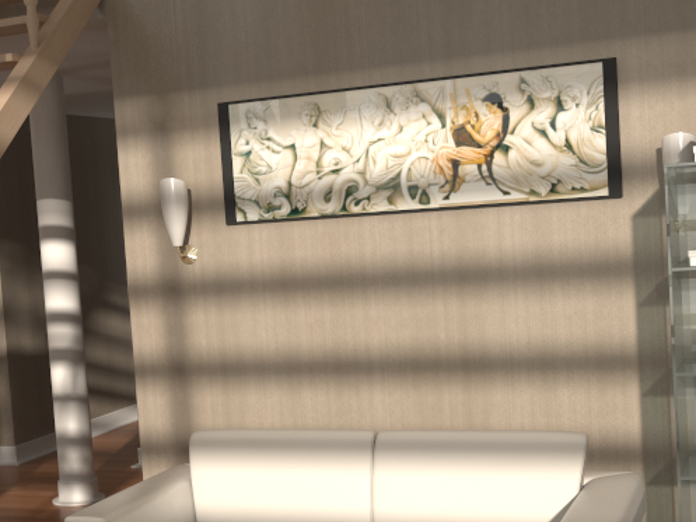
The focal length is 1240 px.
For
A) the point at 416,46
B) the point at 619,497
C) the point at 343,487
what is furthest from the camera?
the point at 416,46

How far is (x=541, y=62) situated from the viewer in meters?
4.58

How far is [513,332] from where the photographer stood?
4.67m

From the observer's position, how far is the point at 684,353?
165 inches

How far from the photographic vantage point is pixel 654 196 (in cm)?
449

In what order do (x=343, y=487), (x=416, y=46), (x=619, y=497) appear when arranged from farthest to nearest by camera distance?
(x=416, y=46) → (x=343, y=487) → (x=619, y=497)

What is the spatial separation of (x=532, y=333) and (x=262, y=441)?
1.07 m

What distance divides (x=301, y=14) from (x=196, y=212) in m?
0.89

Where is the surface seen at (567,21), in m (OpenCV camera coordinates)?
(0.77, -0.85, 4.55)

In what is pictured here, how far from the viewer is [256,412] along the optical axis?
502cm

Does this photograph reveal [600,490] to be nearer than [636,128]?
Yes

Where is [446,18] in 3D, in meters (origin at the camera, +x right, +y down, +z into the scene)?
(0.35, -0.89, 4.68)

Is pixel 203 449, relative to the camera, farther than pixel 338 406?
No

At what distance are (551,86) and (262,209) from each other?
47.2 inches

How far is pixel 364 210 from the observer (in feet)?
15.8

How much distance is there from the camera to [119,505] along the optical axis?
417 cm

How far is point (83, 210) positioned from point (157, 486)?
4951mm

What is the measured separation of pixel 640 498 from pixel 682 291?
2.30ft

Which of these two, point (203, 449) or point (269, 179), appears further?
point (269, 179)

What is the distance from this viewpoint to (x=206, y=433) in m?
4.64

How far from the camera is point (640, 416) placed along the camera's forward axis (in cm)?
454

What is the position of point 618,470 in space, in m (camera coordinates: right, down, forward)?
(0.97, 0.76, 4.58)

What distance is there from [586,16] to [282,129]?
3.94ft
